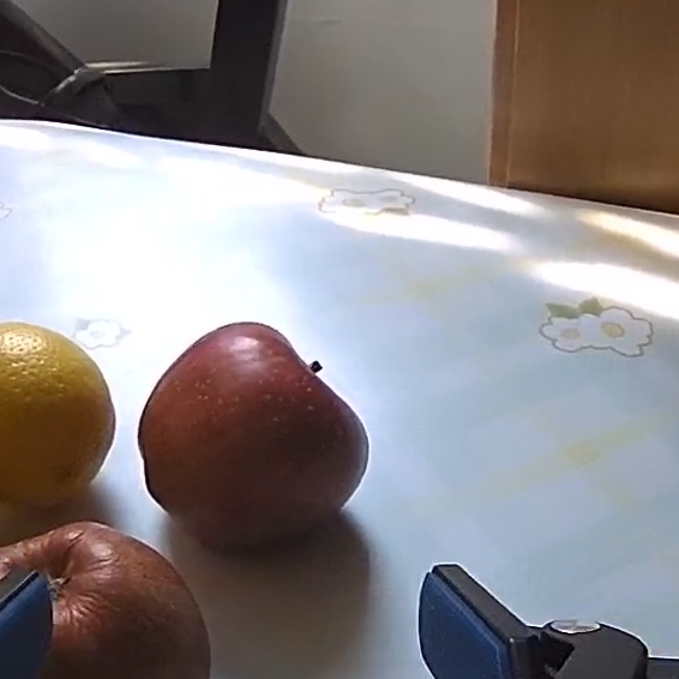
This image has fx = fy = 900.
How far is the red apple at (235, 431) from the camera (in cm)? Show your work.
Real size ≈ 6.0 cm
Edge pixels: (167, 371), (331, 516)
Size in pixels = √((331 − 167)² + (516 − 371)²) = 219 px
Distance = focal length × real size ÷ size in pixels = 900 × 6.0 ÷ 219 = 24.7 cm
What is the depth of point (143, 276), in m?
0.388
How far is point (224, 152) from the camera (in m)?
0.485
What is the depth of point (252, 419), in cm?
22.9
